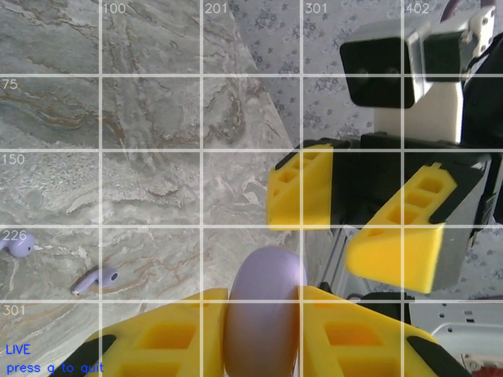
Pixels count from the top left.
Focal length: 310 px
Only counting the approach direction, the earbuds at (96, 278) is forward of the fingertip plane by 0.11 m.
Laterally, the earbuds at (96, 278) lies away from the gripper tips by 0.12 m left.
